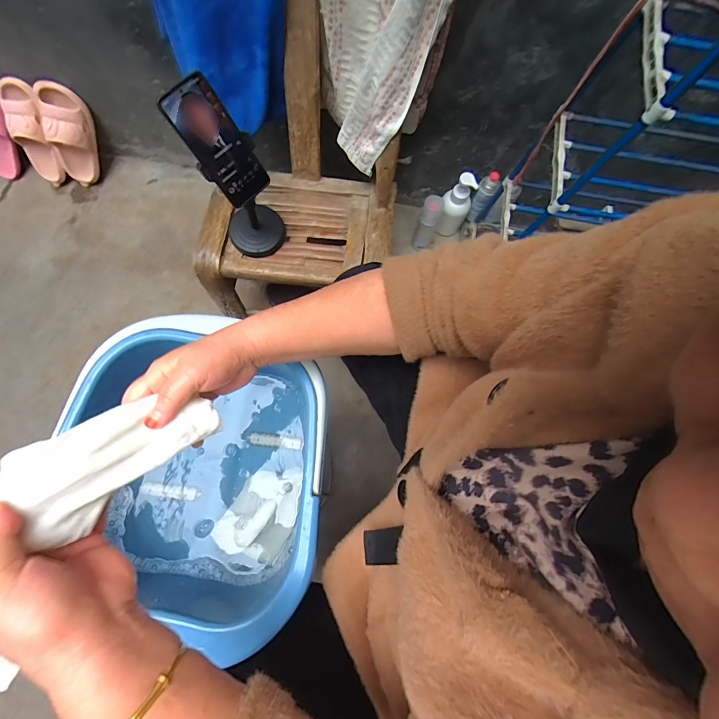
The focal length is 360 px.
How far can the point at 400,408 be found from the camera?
468 mm

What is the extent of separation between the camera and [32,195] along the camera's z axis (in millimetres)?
1090

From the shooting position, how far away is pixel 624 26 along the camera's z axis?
0.56 m

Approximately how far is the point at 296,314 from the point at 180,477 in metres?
0.35

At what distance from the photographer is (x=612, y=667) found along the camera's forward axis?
138mm

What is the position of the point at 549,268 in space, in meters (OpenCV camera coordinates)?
(0.138, -0.066, 0.260)

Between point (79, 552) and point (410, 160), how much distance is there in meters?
1.00

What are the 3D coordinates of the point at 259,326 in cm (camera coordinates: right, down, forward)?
(-9.5, -3.2, 33.9)

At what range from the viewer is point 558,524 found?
21.2 centimetres

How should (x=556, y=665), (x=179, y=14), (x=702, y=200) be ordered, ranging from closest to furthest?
(x=556, y=665) → (x=702, y=200) → (x=179, y=14)

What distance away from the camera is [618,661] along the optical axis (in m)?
0.14

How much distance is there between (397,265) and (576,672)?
1.004 ft

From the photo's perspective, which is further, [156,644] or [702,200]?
[156,644]

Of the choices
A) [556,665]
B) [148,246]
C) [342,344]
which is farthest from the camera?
[148,246]

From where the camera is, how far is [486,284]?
0.957 ft

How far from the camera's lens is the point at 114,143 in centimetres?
102.7

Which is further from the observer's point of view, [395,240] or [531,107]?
[395,240]

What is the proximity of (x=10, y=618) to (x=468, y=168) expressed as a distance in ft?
3.70

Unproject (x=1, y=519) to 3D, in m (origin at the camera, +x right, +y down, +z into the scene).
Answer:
(-0.221, 0.099, 0.220)

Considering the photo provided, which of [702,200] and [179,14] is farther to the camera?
[179,14]

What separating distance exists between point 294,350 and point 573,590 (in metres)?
0.28

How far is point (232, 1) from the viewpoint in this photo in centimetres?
52.6

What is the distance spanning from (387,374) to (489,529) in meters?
0.24
